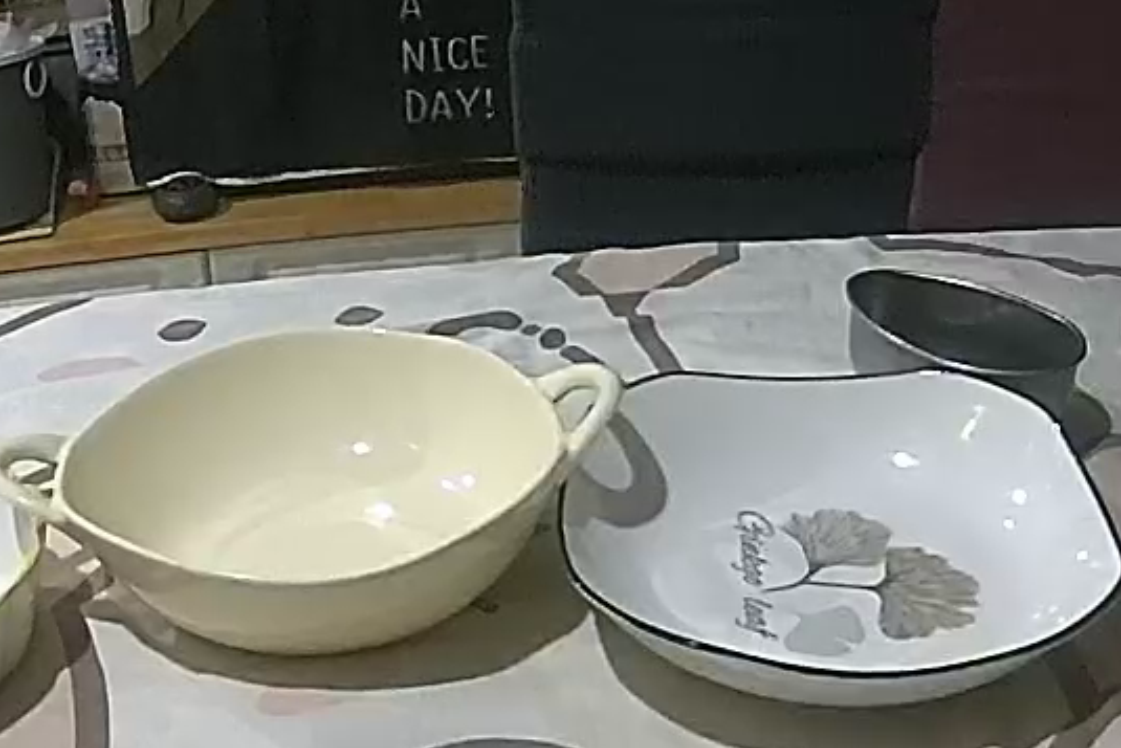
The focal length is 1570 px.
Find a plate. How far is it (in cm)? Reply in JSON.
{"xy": [906, 535], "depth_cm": 56.7}
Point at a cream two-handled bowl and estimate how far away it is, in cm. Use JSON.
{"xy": [288, 489], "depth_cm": 61.6}
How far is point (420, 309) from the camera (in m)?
0.768
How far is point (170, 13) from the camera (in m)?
2.237
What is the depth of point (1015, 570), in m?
0.527
